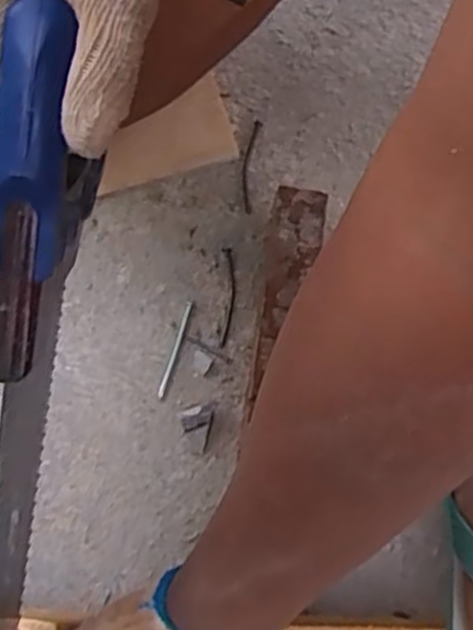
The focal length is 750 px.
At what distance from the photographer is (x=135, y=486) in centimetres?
53.3

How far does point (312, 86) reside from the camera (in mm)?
596

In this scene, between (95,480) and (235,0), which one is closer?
(235,0)

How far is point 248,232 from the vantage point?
1.875 ft

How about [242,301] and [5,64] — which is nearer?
[5,64]

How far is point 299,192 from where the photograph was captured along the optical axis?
0.583 metres

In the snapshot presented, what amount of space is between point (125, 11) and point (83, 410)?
31.9 centimetres

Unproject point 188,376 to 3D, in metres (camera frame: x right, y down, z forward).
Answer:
(-0.034, 0.044, 0.548)

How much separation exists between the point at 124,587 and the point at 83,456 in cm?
9.1

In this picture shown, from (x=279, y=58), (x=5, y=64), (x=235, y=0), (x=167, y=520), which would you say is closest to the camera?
(x=5, y=64)

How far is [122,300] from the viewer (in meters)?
0.558

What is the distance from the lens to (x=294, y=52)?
0.595 metres

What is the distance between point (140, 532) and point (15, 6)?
35.8 cm

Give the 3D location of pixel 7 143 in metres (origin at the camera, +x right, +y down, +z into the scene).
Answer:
(-0.089, -0.067, 0.296)

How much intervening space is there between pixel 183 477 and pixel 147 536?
45 mm

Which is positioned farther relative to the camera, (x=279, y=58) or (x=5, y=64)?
(x=279, y=58)

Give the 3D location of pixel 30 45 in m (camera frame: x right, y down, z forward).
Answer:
(-0.079, -0.104, 0.288)

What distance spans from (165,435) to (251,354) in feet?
0.275

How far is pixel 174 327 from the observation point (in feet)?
1.826

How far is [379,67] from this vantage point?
604mm

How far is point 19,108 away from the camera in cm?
29.3

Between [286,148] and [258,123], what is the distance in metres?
0.029

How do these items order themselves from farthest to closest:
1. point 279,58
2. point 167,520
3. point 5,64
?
point 279,58 → point 167,520 → point 5,64
